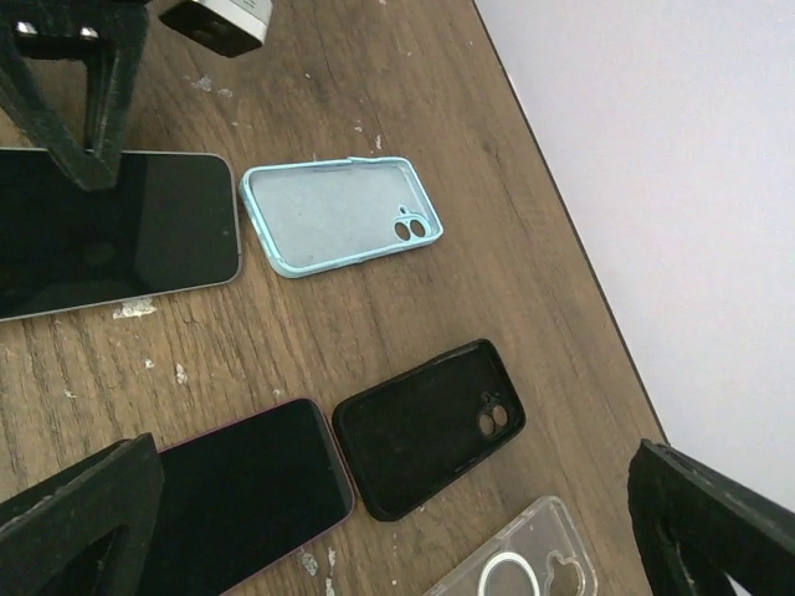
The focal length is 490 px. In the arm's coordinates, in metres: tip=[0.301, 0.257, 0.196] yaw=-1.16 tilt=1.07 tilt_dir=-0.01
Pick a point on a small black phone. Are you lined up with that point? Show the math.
Small black phone: at (255, 487)
Going straight down, the gripper lands at: (179, 518)
Error right in the image ≈ 0.033 m
Error up in the image ≈ 0.015 m
Image right, in the arm's axes = (cos(yaw), sin(yaw)) = (cos(-1.16), sin(-1.16)) = (0.399, -0.917)
Image up, in the arm's axes = (-sin(yaw), cos(yaw)) = (0.917, 0.399)
Move = error right · image right + error up · image up = 0.033 · (0.399, -0.917) + 0.015 · (0.917, 0.399) = (0.027, -0.024) m
Target = tip + move = (0.301, 0.257) + (0.027, -0.024) = (0.328, 0.233) m
Distance to move = √(0.027² + (-0.024)²) = 0.036 m
Lined up (within 0.02 m)? 0.036 ≥ 0.02, so no
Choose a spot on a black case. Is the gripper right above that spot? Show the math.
Black case: at (410, 435)
Going straight down, the gripper lands at: (179, 518)
Error right in the image ≈ 0.131 m
Error up in the image ≈ 0.055 m
Image right, in the arm's axes = (cos(yaw), sin(yaw)) = (cos(-1.16), sin(-1.16)) = (0.399, -0.917)
Image up, in the arm's axes = (-sin(yaw), cos(yaw)) = (0.917, 0.399)
Move = error right · image right + error up · image up = 0.131 · (0.399, -0.917) + 0.055 · (0.917, 0.399) = (0.103, -0.098) m
Target = tip + move = (0.301, 0.257) + (0.103, -0.098) = (0.404, 0.159) m
Distance to move = √(0.103² + (-0.098)²) = 0.142 m
Lined up (within 0.02 m)? 0.142 ≥ 0.02, so no
